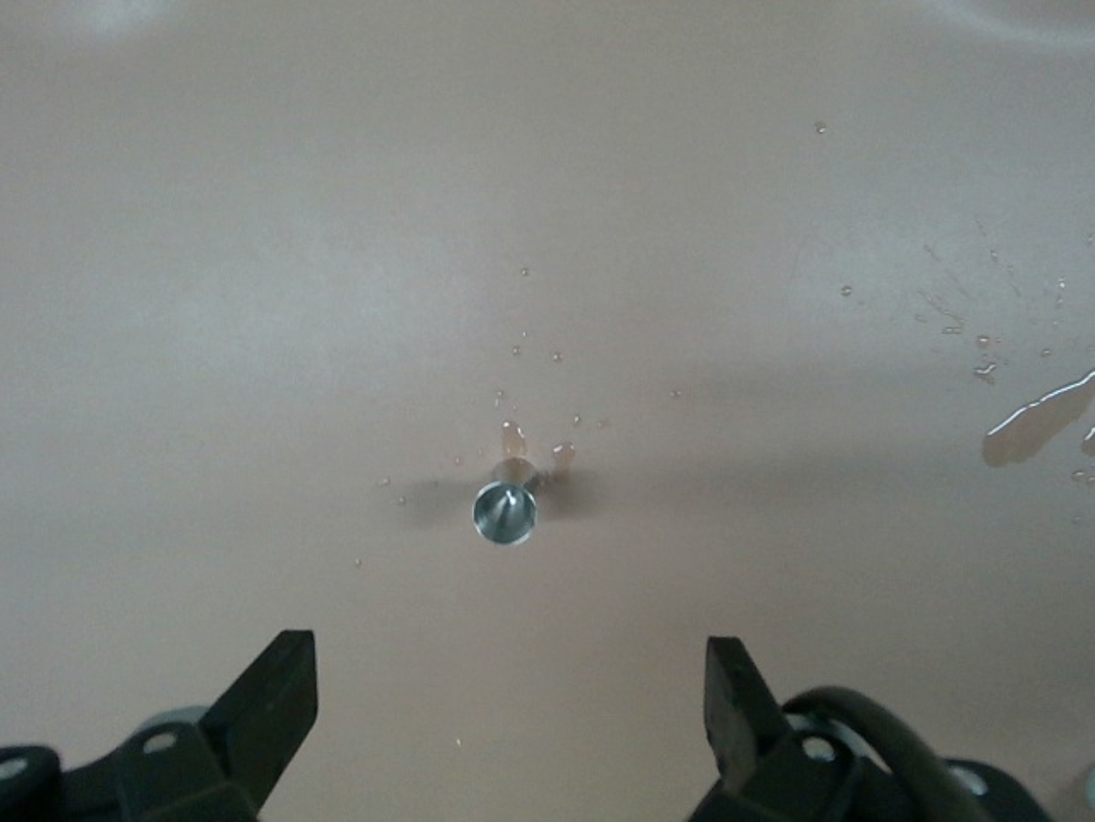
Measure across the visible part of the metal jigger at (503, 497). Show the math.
Real span ≈ 4.3 cm
Endpoints: (485, 488), (536, 514)
Apparent span = √((536 − 485)² + (514 − 488)²) = 57 px
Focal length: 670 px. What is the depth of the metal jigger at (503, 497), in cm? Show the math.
Distance = focal length × real span ÷ apparent span = 670 × 4.3 ÷ 57 = 50.5 cm
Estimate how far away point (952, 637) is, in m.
0.63
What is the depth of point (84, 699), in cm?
63.1
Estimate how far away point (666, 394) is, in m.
0.60
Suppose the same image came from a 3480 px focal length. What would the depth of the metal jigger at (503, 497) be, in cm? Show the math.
Distance = focal length × real span ÷ apparent span = 3480 × 4.3 ÷ 57 = 262.5 cm
